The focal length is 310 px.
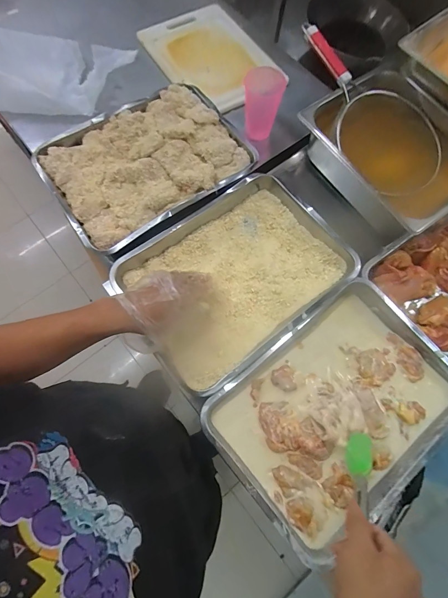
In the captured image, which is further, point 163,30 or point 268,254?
point 163,30

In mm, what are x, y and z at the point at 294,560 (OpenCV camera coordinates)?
(270, 997, 1178)

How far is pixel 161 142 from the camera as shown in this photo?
0.608m

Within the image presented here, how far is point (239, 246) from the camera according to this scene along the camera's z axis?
0.616 meters

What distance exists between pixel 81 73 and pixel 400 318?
2.914 feet

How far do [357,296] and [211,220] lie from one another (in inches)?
12.40

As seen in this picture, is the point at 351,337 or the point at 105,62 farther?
the point at 105,62

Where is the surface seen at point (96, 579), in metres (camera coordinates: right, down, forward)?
(-0.077, 0.169, 0.186)

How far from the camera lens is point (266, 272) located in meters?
0.575

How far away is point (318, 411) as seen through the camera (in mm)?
506

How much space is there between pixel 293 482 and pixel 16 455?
410 millimetres

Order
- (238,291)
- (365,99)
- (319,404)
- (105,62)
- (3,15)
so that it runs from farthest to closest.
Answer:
(3,15) → (105,62) → (365,99) → (238,291) → (319,404)

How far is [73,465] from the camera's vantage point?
0.243 meters

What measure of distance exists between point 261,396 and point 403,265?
36.1 centimetres

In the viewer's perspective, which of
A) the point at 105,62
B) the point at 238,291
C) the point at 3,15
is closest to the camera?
the point at 238,291

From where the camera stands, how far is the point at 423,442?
19.19 inches

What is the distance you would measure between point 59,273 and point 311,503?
58.94 inches

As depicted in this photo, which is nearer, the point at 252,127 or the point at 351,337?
the point at 351,337

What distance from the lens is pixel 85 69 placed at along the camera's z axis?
74.8 centimetres

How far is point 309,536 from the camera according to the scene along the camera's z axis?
45.7 centimetres

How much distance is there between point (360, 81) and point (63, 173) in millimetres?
629

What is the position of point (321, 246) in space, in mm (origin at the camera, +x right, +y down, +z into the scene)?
(187, -100, 593)

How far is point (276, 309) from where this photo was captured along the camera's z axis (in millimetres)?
560
